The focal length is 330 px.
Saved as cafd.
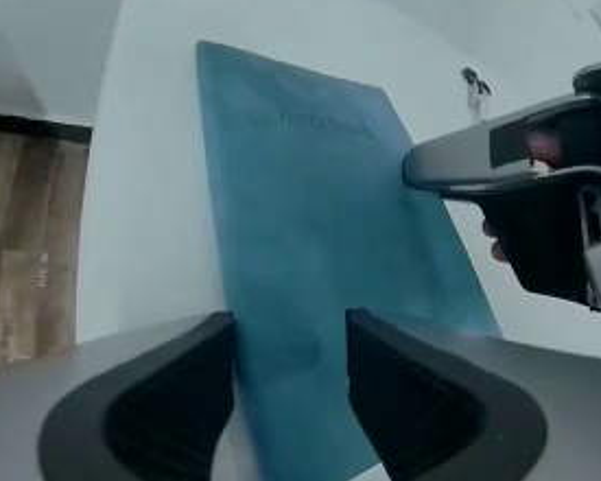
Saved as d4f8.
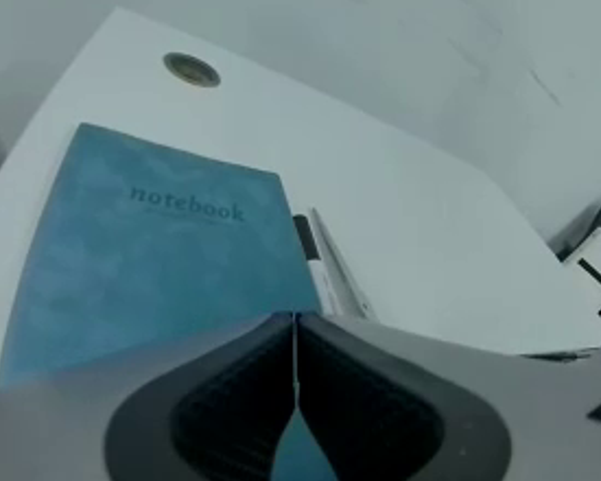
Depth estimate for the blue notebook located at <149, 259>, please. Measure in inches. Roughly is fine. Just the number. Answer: 6
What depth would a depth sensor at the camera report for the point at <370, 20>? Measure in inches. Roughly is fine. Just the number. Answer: 23
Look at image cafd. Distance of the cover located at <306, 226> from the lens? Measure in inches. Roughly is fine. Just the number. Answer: 5
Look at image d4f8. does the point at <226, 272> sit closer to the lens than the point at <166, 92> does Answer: Yes.
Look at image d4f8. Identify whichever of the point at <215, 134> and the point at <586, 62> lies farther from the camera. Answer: point at <586, 62>
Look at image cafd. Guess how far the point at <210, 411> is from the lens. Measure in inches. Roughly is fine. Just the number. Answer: 4
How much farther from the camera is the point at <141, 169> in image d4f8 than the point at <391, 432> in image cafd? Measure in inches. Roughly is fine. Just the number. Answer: 4
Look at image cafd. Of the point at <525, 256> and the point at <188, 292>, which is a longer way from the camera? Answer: point at <525, 256>
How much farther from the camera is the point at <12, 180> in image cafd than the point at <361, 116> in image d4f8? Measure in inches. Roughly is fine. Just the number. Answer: 8
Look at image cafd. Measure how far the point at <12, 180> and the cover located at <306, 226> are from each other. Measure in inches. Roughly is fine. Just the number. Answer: 39
